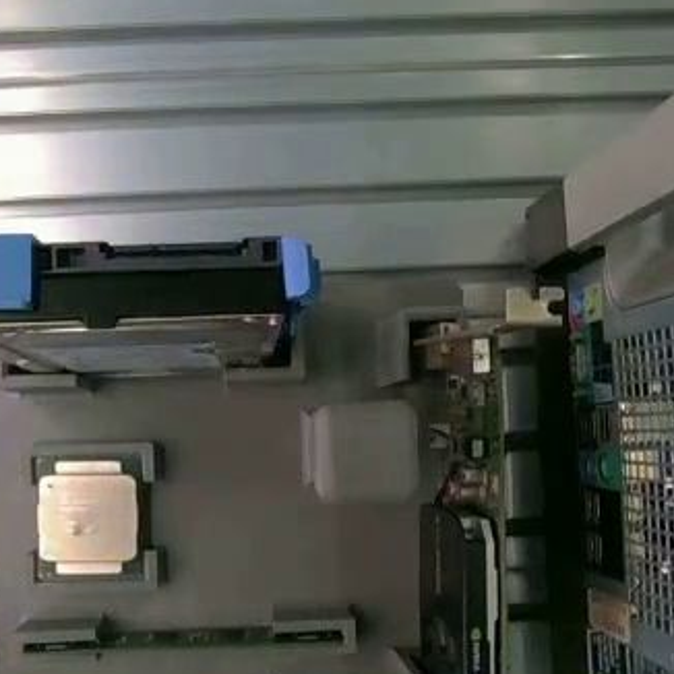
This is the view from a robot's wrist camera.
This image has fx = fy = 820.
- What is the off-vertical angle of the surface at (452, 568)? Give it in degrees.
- 11°.
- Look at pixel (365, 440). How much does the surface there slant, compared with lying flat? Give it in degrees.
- 2°.
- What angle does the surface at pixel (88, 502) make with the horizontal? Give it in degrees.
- 1°.
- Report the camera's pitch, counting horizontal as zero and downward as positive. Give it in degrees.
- 80°.
